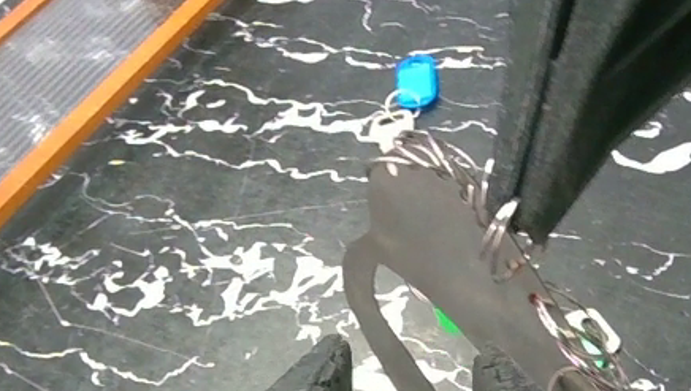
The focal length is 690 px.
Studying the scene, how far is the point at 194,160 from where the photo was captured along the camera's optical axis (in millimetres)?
410

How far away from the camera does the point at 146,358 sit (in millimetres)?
319

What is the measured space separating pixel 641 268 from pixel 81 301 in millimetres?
272

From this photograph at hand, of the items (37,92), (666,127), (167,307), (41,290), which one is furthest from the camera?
(37,92)

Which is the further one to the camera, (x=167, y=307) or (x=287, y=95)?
(x=287, y=95)

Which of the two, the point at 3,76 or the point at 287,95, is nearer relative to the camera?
the point at 287,95

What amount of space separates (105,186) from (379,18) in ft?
0.644

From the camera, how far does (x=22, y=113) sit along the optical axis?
491mm

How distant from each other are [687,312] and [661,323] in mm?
11

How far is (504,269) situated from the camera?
0.148 meters

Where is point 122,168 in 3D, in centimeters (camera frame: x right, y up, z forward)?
(-13.1, 1.5, 42.8)

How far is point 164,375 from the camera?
30.9 centimetres

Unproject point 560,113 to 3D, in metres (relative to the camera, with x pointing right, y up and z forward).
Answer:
(0.042, 0.016, 0.132)

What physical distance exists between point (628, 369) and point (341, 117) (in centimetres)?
21.6

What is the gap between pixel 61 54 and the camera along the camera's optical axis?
52.9 cm

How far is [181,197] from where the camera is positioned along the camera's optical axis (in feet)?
1.283

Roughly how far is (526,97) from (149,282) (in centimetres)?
26.2

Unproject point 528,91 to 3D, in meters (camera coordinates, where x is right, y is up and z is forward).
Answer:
(0.036, 0.021, 0.135)

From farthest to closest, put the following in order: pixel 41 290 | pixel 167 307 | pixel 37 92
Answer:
pixel 37 92, pixel 41 290, pixel 167 307

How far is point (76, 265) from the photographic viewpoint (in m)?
0.380

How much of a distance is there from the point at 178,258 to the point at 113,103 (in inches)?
5.34

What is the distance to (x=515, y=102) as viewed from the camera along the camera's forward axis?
13.8cm

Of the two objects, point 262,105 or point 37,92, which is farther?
point 37,92
